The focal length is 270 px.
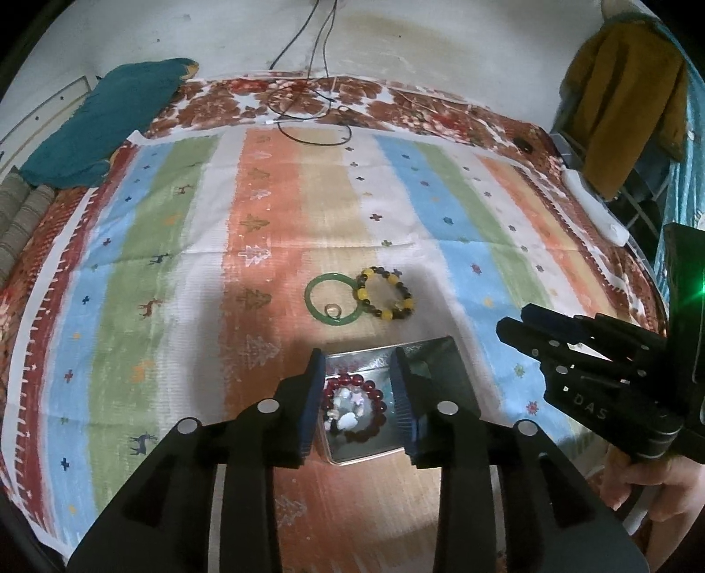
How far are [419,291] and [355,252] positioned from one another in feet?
0.340

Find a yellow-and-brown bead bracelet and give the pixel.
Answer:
(388, 298)

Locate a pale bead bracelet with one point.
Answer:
(348, 410)

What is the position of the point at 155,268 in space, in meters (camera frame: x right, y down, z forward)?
(-0.271, -0.030, 0.289)

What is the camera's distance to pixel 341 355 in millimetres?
226

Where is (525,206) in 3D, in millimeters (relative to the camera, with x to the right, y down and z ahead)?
(451, -225, 602)

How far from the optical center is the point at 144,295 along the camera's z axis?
0.266 metres

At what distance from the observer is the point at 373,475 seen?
21.6 cm

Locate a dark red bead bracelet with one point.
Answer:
[372,390]

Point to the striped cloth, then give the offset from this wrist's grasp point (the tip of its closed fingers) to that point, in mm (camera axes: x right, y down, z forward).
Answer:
(176, 265), offset (-237, -69, 168)

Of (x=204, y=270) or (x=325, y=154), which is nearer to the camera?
(x=204, y=270)

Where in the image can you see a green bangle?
[314, 304]

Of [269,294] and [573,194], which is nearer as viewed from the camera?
[269,294]

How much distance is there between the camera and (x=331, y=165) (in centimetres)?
49.4

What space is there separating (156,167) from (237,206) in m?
0.269

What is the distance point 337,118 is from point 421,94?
1.366ft

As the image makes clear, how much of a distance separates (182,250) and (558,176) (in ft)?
4.197

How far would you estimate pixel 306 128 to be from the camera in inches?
22.39

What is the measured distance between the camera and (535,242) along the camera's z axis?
0.513 meters

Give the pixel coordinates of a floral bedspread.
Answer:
(397, 106)

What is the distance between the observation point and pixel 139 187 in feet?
1.209

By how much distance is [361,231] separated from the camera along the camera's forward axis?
40.2 cm

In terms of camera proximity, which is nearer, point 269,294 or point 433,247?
point 269,294
